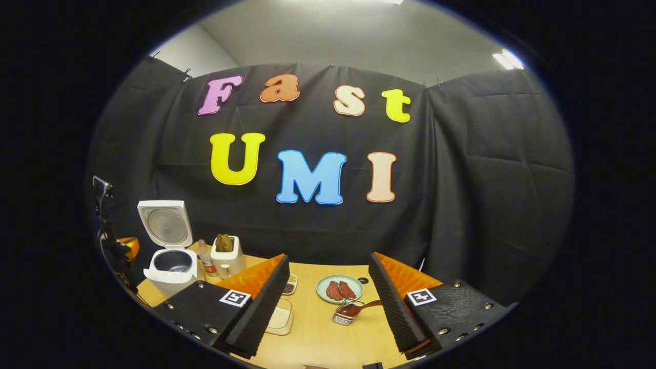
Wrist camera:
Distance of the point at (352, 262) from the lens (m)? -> about 0.889 meters
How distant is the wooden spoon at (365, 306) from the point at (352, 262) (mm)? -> about 527 millimeters
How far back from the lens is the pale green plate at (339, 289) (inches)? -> about 21.9 inches
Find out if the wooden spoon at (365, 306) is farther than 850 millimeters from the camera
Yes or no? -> no
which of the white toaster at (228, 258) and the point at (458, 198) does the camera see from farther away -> the point at (458, 198)
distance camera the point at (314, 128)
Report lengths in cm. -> about 78.6 centimeters
